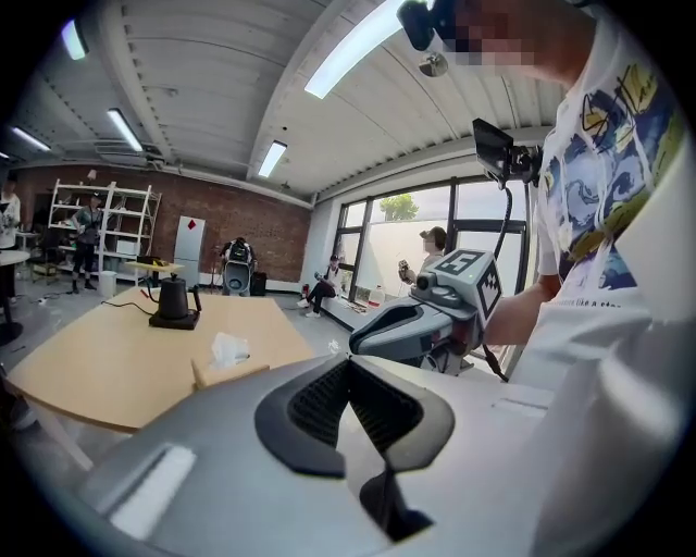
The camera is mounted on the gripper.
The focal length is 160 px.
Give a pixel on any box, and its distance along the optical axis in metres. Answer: column 225, row 372, 0.28 m
